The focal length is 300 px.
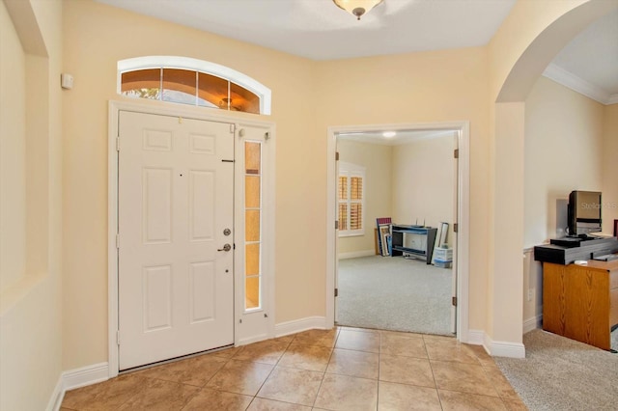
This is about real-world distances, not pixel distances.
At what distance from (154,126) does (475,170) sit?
9.59 feet

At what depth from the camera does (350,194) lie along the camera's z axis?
7230 millimetres

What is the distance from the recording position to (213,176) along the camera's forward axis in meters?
2.73

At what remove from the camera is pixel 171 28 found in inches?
100

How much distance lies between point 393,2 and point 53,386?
11.8ft

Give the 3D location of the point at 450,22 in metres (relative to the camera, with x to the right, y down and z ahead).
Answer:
(1.18, -1.53, 2.52)

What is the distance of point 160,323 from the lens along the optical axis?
2539 millimetres

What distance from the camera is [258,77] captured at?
9.67 feet

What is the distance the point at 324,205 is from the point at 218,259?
120cm

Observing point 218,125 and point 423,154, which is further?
point 423,154

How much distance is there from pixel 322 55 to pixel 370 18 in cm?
73

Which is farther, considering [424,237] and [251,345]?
[424,237]

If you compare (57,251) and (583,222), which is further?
(583,222)

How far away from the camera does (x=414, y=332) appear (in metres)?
3.18

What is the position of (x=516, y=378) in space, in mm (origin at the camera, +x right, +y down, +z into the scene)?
(1628, 1362, 2365)

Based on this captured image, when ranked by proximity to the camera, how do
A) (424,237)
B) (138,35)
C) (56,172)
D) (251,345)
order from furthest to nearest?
(424,237) → (251,345) → (138,35) → (56,172)

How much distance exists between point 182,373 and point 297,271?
1.35m

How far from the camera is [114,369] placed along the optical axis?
7.71 feet

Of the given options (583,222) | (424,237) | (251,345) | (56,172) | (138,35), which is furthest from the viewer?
(424,237)

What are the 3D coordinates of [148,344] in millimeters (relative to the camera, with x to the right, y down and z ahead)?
(-1330, 1154, 2490)

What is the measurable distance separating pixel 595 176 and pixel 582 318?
80.7 inches

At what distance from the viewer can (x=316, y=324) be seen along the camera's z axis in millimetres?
3262

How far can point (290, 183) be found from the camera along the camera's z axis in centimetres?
311
